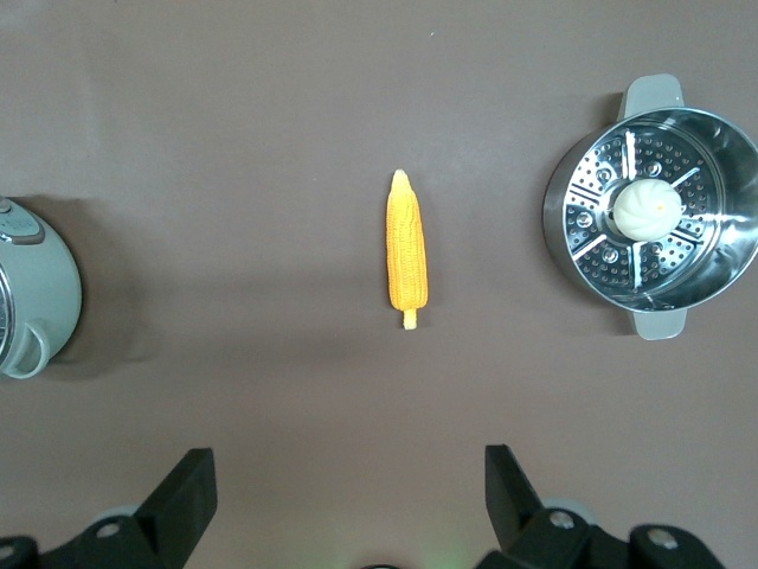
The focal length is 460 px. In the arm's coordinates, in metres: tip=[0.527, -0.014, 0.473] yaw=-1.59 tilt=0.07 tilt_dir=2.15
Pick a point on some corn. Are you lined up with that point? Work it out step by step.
Corn: pixel (406, 254)
Where the gripper would land: (390, 279)
Offset right in the picture ≈ 0.021 m
Offset up in the picture ≈ 0.033 m
Picture right, in the arm's axes = (cos(yaw), sin(yaw)) = (cos(-1.59), sin(-1.59)) = (-0.019, -1.000)
Picture up, in the arm's axes = (-sin(yaw), cos(yaw)) = (1.000, -0.019)
Move = offset right × picture right + offset up × picture up = 0.021 × (-0.019, -1.000) + 0.033 × (1.000, -0.019) = (0.033, -0.022) m
Goal = tip + move = (0.527, -0.014) + (0.033, -0.022) = (0.560, -0.036) m
Distance to move = √(0.033² + (-0.022)²) = 0.040 m
Lined up (within 0.02 m)? 0.040 ≥ 0.02, so no
